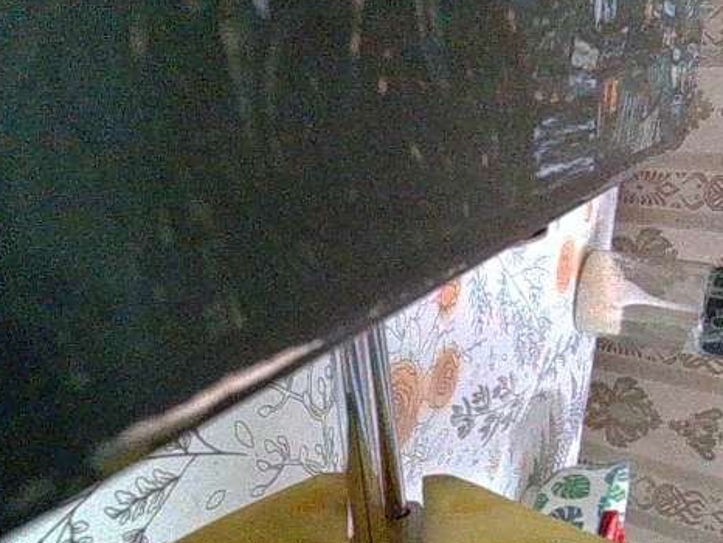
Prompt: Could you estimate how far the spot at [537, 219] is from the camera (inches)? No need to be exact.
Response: The spot at [537, 219] sits about 3 inches away.

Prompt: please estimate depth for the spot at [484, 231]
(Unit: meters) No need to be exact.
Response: The spot at [484, 231] sits about 0.07 meters away.

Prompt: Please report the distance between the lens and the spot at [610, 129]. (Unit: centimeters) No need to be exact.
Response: Estimated at 9 centimeters.

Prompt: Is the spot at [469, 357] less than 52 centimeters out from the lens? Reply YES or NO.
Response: YES

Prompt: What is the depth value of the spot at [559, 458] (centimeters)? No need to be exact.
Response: The spot at [559, 458] sits about 47 centimeters away.

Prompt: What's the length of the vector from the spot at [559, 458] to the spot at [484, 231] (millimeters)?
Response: The distance is about 457 millimeters.

